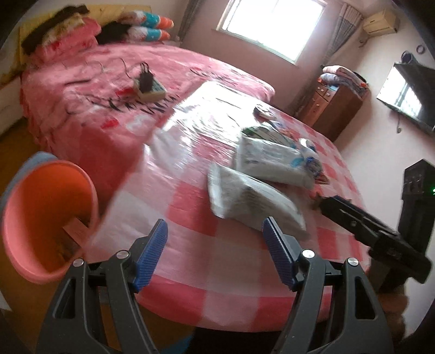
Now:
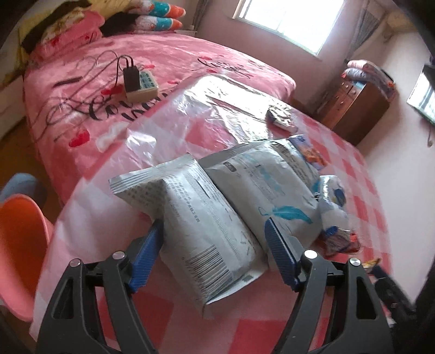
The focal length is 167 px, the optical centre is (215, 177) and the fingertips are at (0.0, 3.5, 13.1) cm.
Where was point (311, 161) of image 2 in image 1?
[285, 135]
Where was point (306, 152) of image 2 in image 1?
[281, 130]
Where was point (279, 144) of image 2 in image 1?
[263, 127]
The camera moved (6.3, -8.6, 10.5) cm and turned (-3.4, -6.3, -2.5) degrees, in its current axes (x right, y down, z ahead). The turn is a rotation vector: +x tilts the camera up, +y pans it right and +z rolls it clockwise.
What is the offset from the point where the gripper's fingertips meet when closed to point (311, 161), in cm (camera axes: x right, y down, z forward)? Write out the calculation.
In image 1: (285, 135)
Lens distortion: too large to triangulate
Depth ≈ 22.3 cm
Right of the camera ≈ 14.7 cm
Down from the camera ≈ -2.5 cm
From the fingertips = (right, down, depth) − fingertips = (14.7, -2.5, 22.3) − (0.0, 3.5, 13.1) = (14.7, -6.0, 9.2) cm
Would the fingertips close on that exact spot? no
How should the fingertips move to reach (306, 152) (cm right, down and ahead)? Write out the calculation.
In image 1: (281, 130)
Lens distortion: too large to triangulate
Depth ≈ 23.1 cm
Right of the camera ≈ 14.2 cm
Down from the camera ≈ -4.0 cm
From the fingertips = (right, down, depth) − fingertips = (14.2, -4.0, 23.1) − (0.0, 3.5, 13.1) = (14.2, -7.5, 10.0) cm
Would the fingertips close on that exact spot? no
